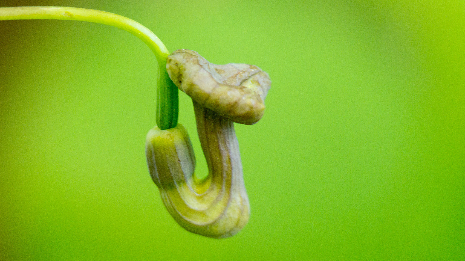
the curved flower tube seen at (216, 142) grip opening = 17 mm
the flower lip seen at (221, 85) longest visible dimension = 17 mm
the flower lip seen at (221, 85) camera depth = 73 mm
